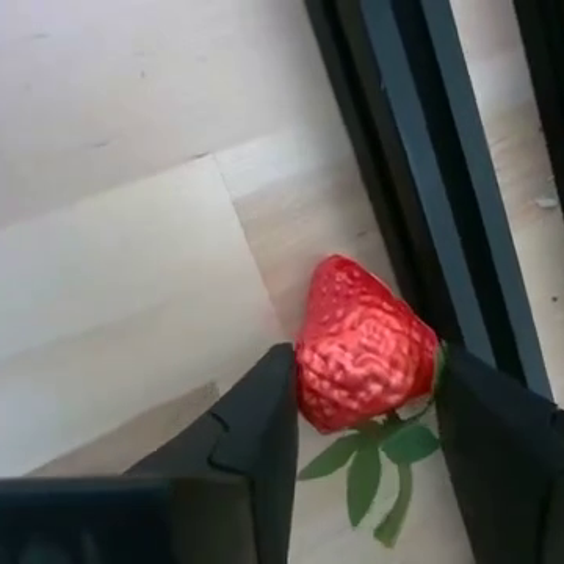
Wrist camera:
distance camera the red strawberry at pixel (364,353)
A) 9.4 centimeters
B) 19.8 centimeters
A
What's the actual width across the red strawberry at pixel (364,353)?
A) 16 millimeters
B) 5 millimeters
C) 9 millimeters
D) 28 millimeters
D
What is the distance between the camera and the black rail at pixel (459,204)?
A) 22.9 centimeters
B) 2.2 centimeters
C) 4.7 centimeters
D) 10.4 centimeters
D
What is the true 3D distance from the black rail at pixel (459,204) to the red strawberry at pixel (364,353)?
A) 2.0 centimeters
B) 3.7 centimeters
B
